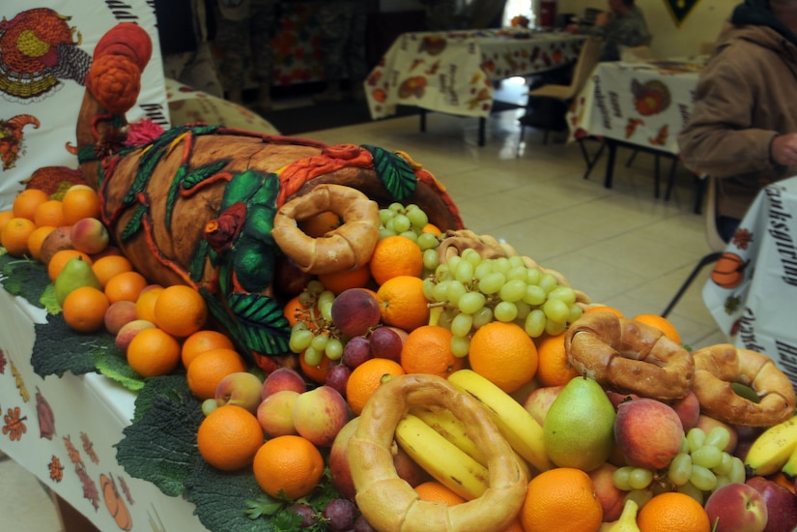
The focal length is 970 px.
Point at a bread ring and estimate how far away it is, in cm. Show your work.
Pixel: (629, 356)
Endpoints: (567, 333), (692, 380)
Apparent size = sqrt((692 - 567)^2 + (380 - 333)^2) = 134 px
Real size ≈ 14.4 cm
Depth = focal length * real size / apparent size = 970 * 14.4 / 134 = 104.2 cm
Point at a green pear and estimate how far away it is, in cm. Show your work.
Pixel: (580, 426)
Endpoints: (575, 467), (585, 377)
Apparent size = sqrt((585 - 575)^2 + (467 - 377)^2) = 91 px
Real size ≈ 9.3 cm
Depth = focal length * real size / apparent size = 970 * 9.3 / 91 = 99.1 cm
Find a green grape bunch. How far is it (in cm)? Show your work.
Pixel: (687, 469)
Endpoints: (618, 488), (737, 457)
Apparent size = sqrt((737 - 618)^2 + (488 - 457)^2) = 123 px
Real size ≈ 12.6 cm
Depth = focal length * real size / apparent size = 970 * 12.6 / 123 = 99.4 cm
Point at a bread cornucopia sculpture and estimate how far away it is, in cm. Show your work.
Pixel: (234, 200)
Endpoints: (77, 139), (460, 226)
Apparent size = sqrt((460 - 77)^2 + (226 - 139)^2) = 393 px
Real size ≈ 56.7 cm
Depth = focal length * real size / apparent size = 970 * 56.7 / 393 = 139.9 cm
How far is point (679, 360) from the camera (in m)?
1.051
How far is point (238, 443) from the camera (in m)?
1.121
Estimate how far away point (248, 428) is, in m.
1.133
